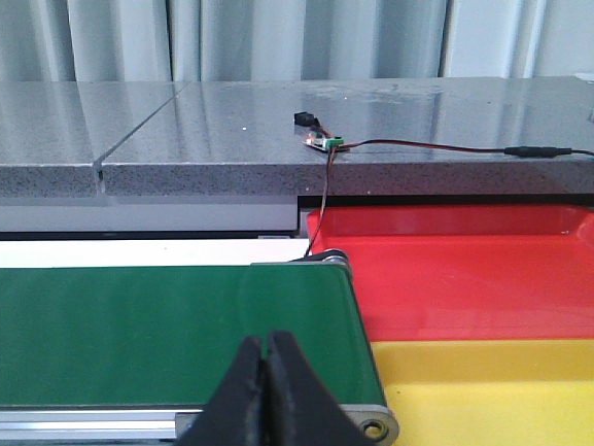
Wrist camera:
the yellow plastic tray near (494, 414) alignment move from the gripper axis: 15.3 cm right, 16.3 cm down
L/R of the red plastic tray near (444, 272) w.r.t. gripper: right
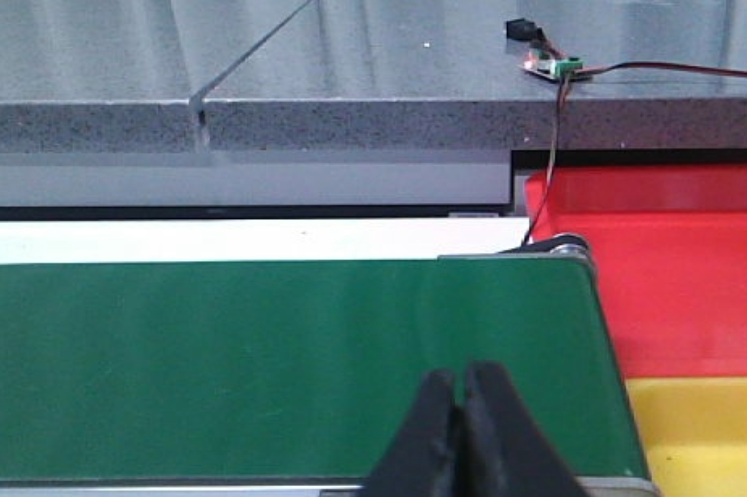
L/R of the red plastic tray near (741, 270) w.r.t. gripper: right
